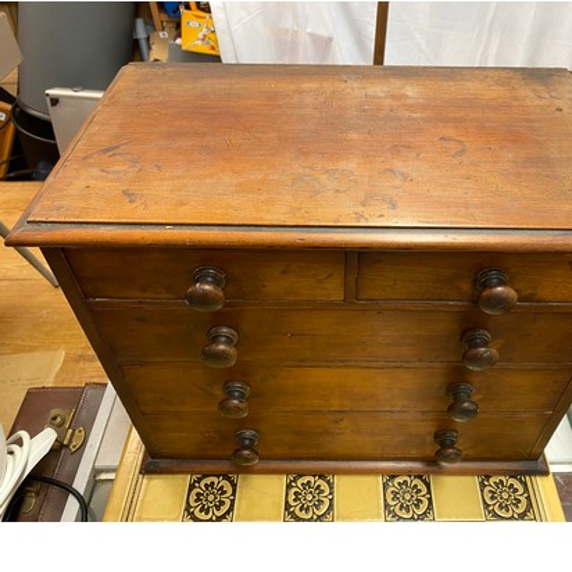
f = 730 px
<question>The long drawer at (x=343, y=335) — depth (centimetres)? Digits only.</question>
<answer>60.5</answer>
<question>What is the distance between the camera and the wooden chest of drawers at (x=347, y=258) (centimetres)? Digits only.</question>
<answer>54.9</answer>
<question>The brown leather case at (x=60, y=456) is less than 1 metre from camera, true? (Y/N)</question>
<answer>Y.</answer>
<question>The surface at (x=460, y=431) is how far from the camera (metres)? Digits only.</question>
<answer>0.695</answer>
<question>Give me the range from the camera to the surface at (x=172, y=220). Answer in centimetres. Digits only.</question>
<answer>53.6</answer>
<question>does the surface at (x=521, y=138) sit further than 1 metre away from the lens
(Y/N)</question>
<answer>N.</answer>
